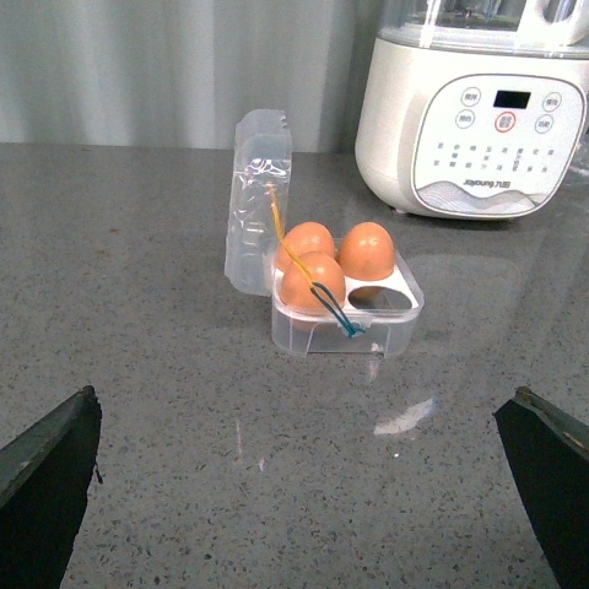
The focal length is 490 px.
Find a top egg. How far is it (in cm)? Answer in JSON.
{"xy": [367, 254], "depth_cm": 34.5}
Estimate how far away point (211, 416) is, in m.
0.273
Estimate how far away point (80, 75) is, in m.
0.669
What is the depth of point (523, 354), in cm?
33.9
